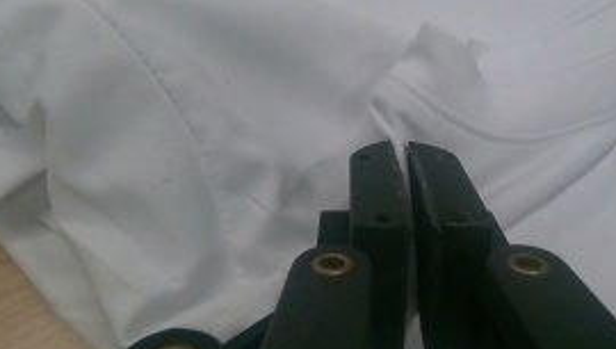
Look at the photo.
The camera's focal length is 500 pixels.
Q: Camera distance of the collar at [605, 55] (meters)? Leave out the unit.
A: 0.120
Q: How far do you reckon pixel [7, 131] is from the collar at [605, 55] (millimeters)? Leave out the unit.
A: 136
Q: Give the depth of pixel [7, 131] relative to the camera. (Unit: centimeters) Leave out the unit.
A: 9.7
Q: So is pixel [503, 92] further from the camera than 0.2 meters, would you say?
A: No.
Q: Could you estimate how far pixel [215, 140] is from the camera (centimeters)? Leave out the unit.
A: 9.8
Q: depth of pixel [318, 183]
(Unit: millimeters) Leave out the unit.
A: 97
